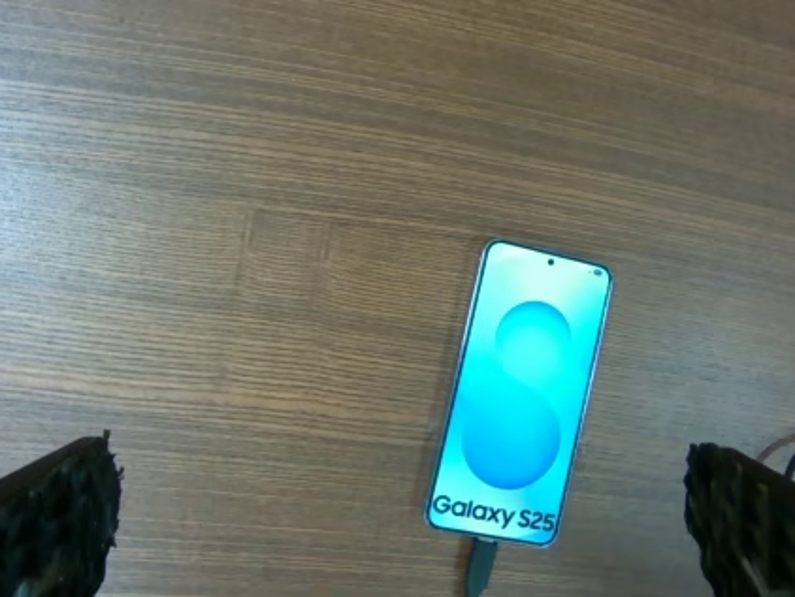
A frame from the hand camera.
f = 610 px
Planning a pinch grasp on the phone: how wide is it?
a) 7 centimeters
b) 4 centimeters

a

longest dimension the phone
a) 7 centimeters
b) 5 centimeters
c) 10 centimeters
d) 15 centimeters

d

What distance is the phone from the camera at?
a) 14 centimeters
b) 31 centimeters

b

